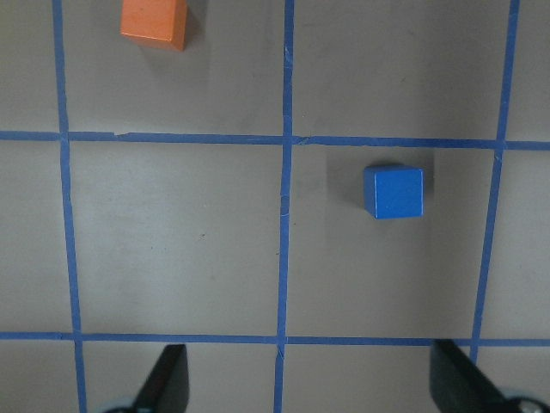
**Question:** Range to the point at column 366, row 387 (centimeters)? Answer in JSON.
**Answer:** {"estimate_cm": 49.9}

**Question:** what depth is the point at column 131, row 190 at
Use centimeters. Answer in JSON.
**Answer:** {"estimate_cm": 45.3}

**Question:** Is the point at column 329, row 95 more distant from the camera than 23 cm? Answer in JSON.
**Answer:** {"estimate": true}

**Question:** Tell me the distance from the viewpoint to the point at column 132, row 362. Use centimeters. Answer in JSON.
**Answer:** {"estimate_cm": 49.1}

